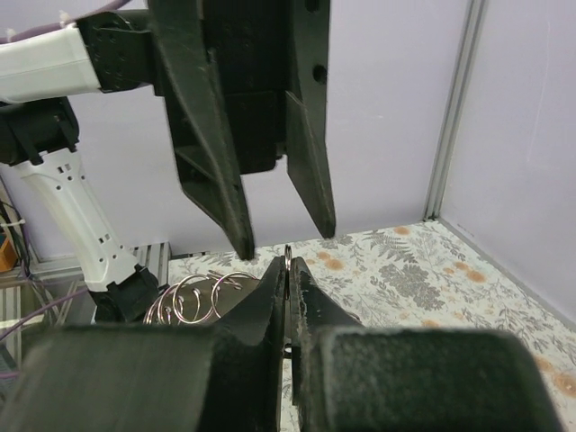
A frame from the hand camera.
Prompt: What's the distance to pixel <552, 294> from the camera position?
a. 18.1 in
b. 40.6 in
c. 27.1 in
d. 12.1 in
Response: c.

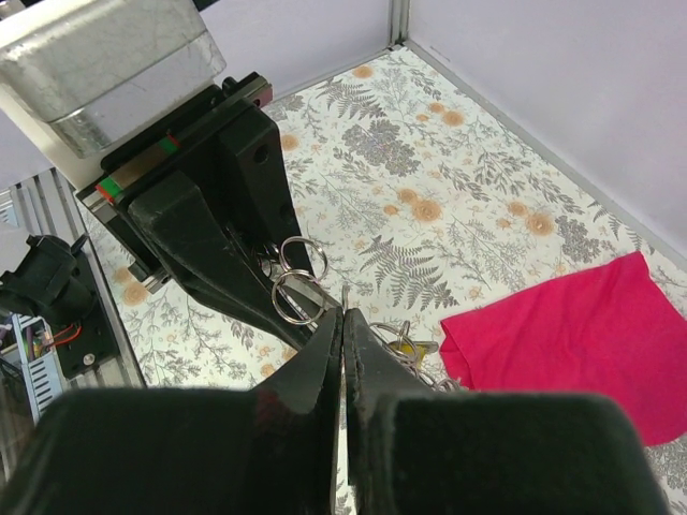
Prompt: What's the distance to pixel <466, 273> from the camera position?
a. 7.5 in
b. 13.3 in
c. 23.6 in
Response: c.

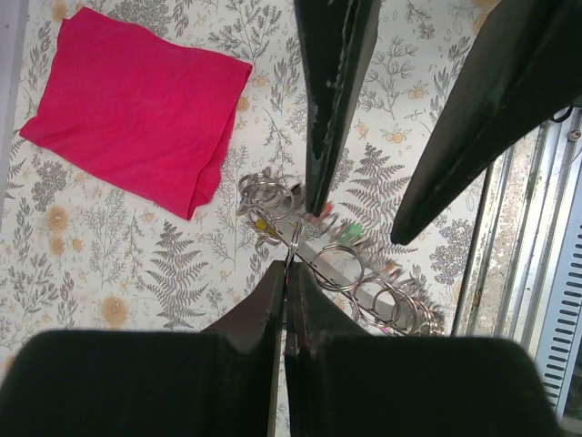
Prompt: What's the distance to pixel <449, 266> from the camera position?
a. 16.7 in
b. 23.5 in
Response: a.

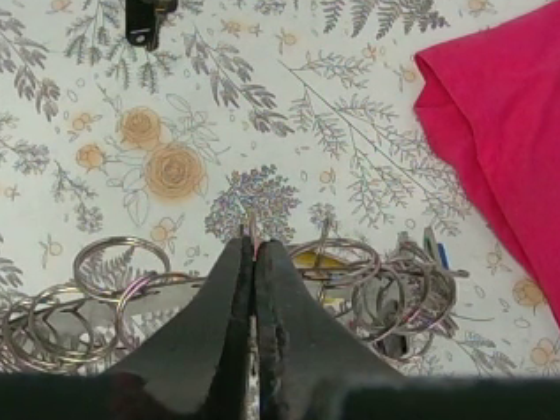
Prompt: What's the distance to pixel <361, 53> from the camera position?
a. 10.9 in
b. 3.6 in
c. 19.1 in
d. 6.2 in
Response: c.

